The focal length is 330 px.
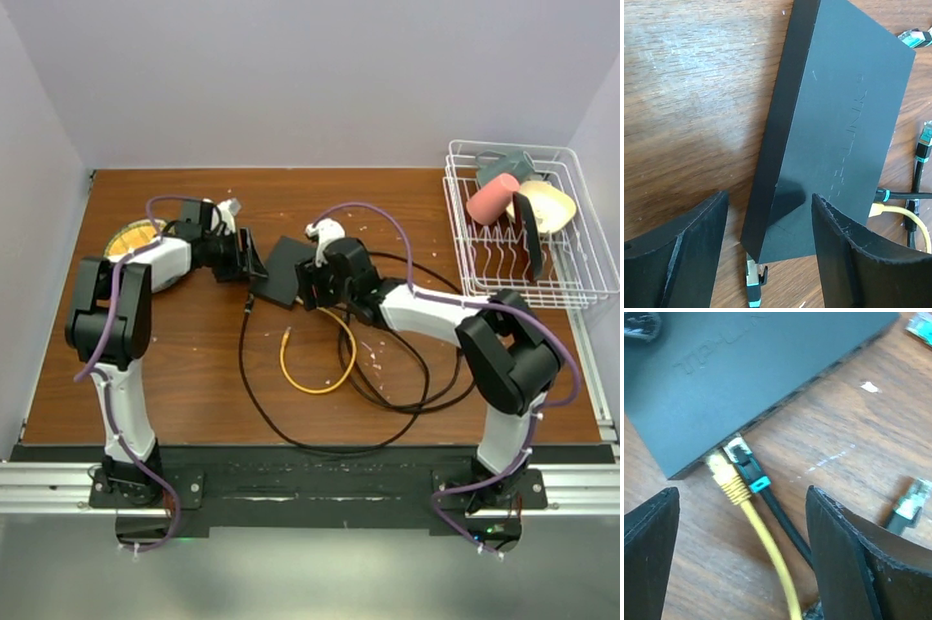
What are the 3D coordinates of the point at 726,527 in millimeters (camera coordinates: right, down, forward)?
(-33, 39, 208)

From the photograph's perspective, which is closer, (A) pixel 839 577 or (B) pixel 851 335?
(A) pixel 839 577

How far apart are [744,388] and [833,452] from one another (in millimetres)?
67

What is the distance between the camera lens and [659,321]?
0.577 ft

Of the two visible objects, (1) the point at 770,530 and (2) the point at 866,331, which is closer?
(2) the point at 866,331

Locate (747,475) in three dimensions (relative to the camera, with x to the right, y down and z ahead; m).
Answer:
(-0.018, 0.005, 0.191)

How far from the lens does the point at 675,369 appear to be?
0.615 ft

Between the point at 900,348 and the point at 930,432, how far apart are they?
54 millimetres

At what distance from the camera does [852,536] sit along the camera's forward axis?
0.317 feet

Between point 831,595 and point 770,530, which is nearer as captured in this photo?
point 831,595

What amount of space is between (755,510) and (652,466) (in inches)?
2.89

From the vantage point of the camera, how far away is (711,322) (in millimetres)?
187

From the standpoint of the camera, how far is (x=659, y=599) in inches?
4.59

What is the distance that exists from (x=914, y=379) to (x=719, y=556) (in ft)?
0.530

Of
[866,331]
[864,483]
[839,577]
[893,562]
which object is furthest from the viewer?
[864,483]

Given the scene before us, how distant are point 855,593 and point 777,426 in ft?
0.451

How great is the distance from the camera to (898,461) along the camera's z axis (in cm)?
20.7

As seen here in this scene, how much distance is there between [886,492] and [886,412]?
49mm

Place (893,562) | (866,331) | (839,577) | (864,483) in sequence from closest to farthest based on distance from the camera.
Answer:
(893,562), (839,577), (866,331), (864,483)

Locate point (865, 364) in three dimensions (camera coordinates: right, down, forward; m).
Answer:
(0.054, -0.063, 0.209)

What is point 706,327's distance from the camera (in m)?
0.187

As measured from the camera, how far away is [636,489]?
21.1 centimetres

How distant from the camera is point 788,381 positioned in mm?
185
